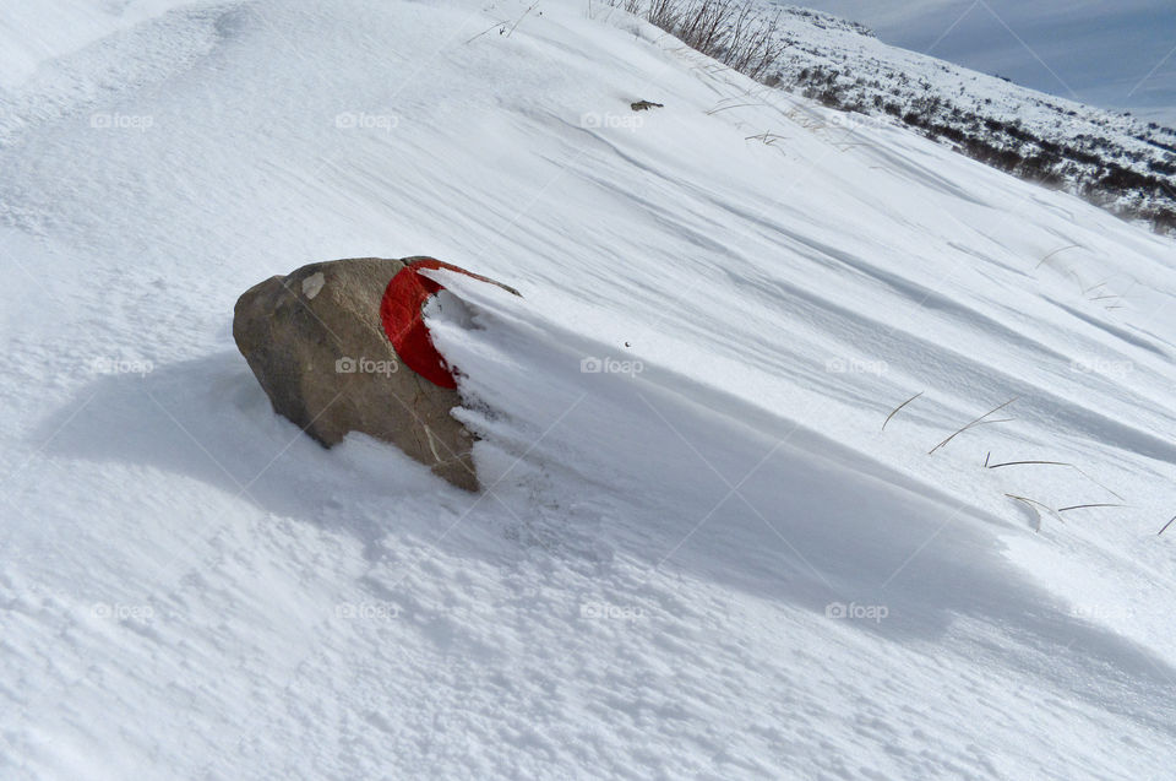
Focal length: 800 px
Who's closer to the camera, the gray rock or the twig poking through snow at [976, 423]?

the gray rock

